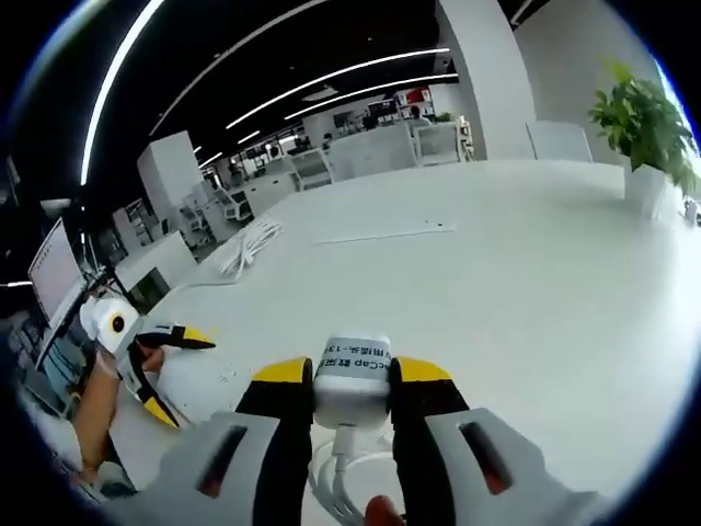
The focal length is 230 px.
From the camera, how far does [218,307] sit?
37.9cm

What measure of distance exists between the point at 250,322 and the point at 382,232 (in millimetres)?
287

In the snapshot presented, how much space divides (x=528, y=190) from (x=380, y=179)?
1.781ft

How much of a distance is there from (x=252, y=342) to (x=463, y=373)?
0.26m

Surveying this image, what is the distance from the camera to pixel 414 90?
403.5 cm

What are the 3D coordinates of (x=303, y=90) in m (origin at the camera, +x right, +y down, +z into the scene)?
(-1.052, -3.723, 3.986)

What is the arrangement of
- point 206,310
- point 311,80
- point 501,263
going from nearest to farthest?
point 501,263, point 206,310, point 311,80

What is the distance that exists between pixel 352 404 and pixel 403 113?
17.724 ft

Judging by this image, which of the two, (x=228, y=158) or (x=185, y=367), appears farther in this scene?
(x=228, y=158)

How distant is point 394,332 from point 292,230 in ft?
1.50

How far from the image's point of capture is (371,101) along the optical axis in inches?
169.04

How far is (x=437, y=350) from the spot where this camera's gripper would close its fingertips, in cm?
10.4

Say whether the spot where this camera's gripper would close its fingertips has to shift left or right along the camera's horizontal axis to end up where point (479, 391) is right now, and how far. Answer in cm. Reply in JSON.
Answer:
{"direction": "right", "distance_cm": 9.4}

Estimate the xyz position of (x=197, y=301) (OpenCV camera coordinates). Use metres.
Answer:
(-0.341, 0.091, 0.424)

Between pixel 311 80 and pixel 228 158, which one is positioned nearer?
pixel 311 80

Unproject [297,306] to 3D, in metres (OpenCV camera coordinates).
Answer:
(-0.078, 0.066, 0.321)

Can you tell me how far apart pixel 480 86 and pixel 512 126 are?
1.762 feet

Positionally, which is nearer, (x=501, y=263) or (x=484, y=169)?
(x=501, y=263)

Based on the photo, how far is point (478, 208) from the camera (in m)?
0.42

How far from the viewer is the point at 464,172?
0.67 metres

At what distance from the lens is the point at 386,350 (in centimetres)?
11.2

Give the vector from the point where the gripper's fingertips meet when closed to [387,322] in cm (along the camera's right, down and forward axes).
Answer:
(2.8, 1.4, 12.1)

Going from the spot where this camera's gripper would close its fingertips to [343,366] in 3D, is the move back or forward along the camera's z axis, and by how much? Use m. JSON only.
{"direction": "back", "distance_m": 0.032}

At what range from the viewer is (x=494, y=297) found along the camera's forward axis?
22.6cm

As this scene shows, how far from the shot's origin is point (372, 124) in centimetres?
439.1

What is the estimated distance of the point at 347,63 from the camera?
3.33 metres

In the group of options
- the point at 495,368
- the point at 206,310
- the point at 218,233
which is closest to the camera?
the point at 495,368
